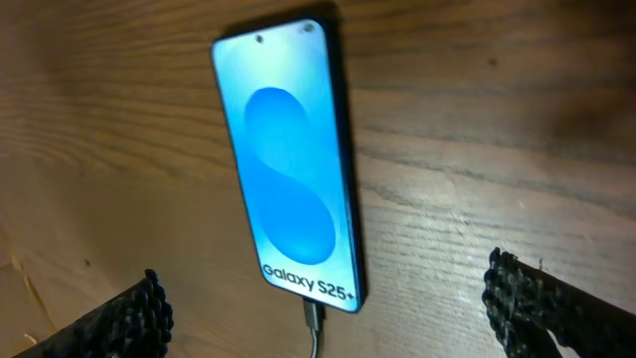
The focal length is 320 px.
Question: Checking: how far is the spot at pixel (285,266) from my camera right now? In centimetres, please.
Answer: Approximately 20.4 centimetres.

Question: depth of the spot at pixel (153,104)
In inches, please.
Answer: Approximately 9.0 inches.

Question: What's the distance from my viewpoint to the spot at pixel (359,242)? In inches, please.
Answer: Approximately 6.8 inches.

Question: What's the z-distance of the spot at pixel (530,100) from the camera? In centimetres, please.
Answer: Approximately 11.2 centimetres.

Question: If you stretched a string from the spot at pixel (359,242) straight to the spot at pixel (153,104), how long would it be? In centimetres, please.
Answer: Approximately 17.3 centimetres.

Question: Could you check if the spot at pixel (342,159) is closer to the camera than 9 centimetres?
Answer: Nope.

